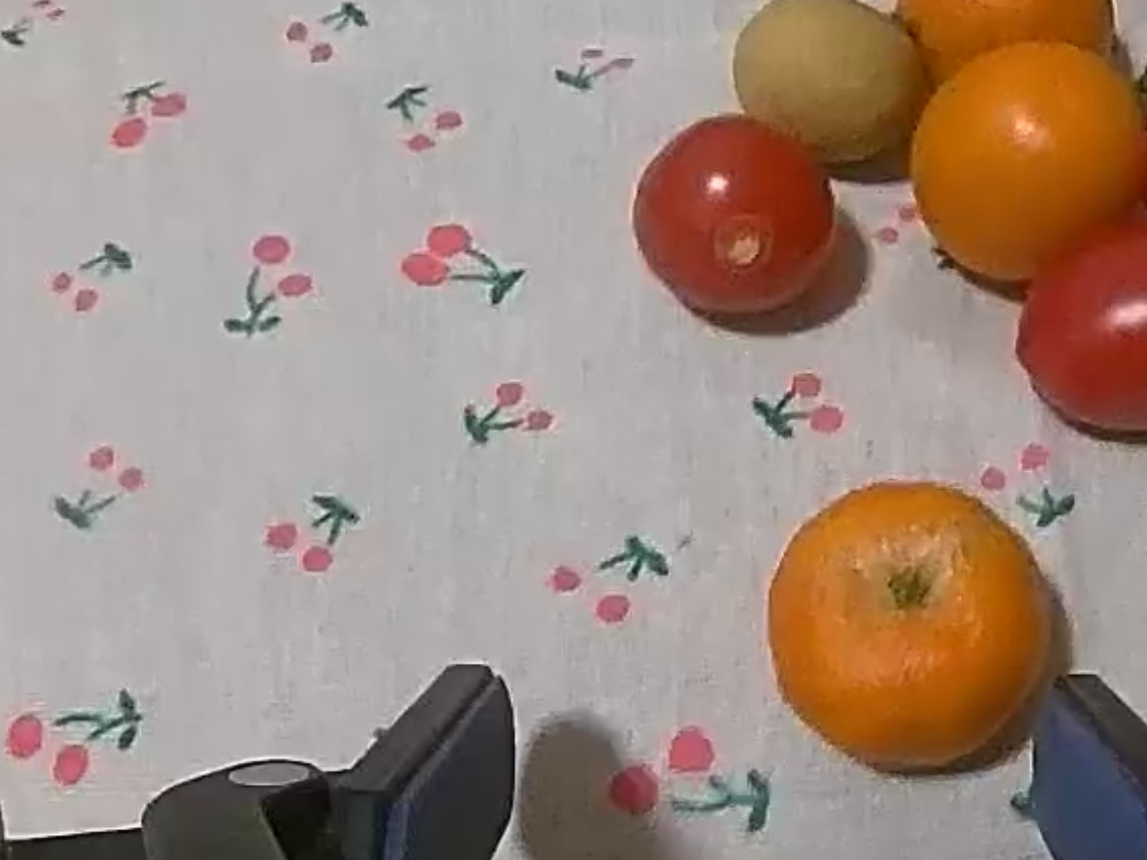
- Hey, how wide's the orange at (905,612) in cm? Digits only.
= 3.3
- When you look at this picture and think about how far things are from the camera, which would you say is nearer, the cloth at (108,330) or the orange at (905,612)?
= orange
